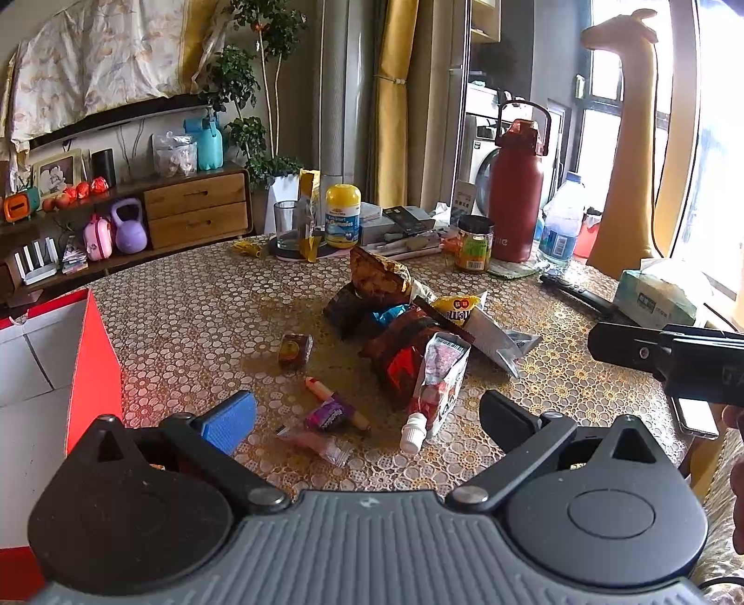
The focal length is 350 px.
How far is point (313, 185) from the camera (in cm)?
51.8
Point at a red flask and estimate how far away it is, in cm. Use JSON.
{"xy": [515, 194], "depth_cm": 54.9}
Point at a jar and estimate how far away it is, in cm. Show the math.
Pixel: (472, 242)
Opposite edges: (473, 272), (476, 215)
Apparent span = √((476 − 473)² + (272 − 215)²) = 57 px
Physical span ≈ 9.4 cm
Depth = focal length × physical span ÷ apparent span = 350 × 9.4 ÷ 57 = 57.7 cm
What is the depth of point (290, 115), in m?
1.59
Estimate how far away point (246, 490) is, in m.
0.06
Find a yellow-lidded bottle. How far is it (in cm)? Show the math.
Pixel: (342, 216)
Opposite edges: (325, 216), (360, 216)
Apparent span = 360 − 325 = 35 px
Physical span ≈ 6.0 cm
Depth = focal length × physical span ÷ apparent span = 350 × 6.0 ÷ 35 = 60.0 cm
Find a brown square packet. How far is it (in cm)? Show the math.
Pixel: (295, 350)
Opposite edges: (278, 349), (309, 354)
Apparent span = √((309 − 278)² + (354 − 349)²) = 31 px
Physical span ≈ 3.2 cm
Depth = focal length × physical span ÷ apparent span = 350 × 3.2 ÷ 31 = 36.1 cm
